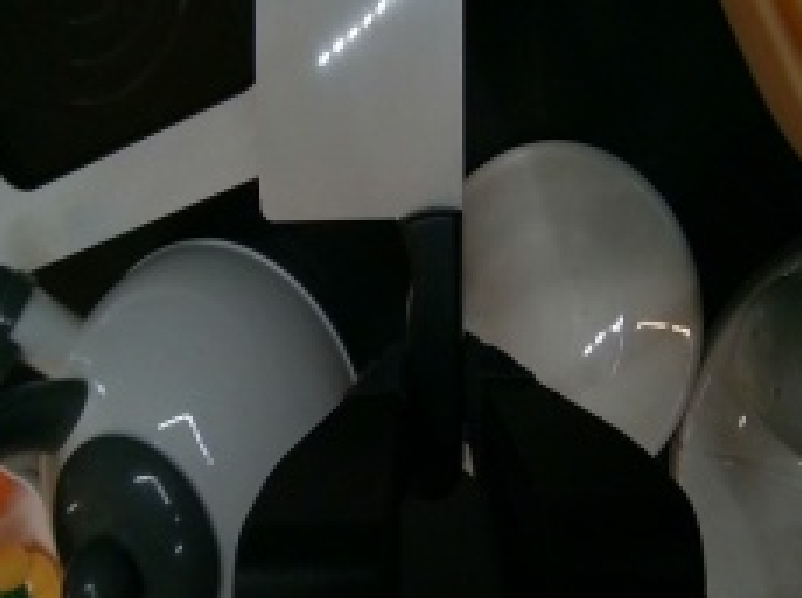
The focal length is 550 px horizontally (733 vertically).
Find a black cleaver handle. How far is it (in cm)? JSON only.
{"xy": [436, 351], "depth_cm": 12.3}
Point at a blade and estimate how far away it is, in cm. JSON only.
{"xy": [365, 50], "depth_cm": 11.6}
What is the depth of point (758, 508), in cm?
19.3
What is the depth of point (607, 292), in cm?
19.1
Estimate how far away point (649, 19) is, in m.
0.18
